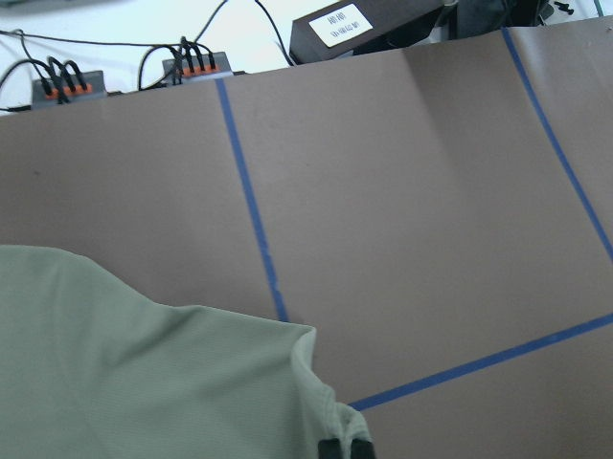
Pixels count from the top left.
**Question:** depth from camera for point column 499, row 304
**Answer:** 0.490 metres

**Question:** What's the camera depth reading for point column 102, row 169?
**Answer:** 0.483 metres

**Question:** What's the distance from my viewpoint to point column 95, row 341?
**Answer:** 0.419 metres

**Question:** Depth estimate for point column 150, row 69, please.
**Answer:** 0.646 metres

**Question:** How far off is point column 331, row 102 from whoever took this picture?
**Answer:** 0.547 metres

**Question:** What's the depth to point column 305, row 177?
**Answer:** 0.510 metres

